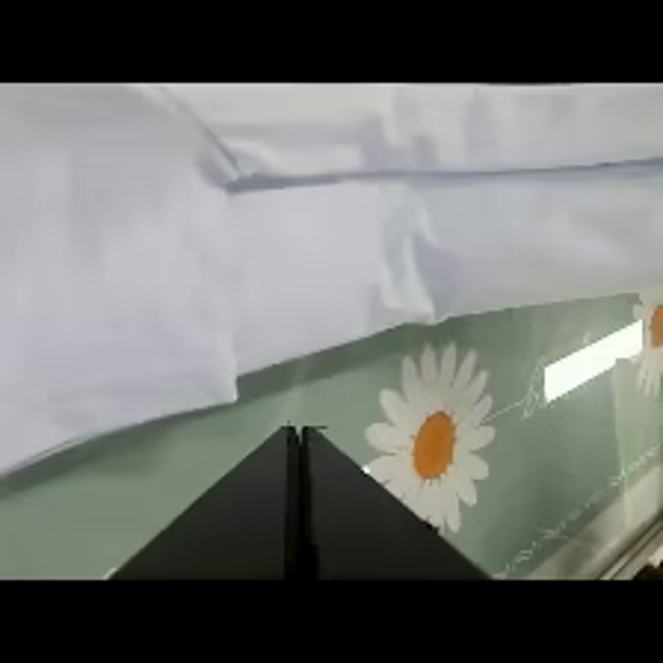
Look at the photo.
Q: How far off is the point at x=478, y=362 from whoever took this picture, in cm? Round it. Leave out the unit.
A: 42
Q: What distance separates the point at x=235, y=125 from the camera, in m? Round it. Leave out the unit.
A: 0.29
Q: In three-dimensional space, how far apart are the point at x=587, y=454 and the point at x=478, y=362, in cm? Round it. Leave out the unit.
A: 16
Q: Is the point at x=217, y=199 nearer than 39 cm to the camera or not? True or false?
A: true
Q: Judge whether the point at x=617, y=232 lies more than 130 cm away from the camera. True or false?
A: false
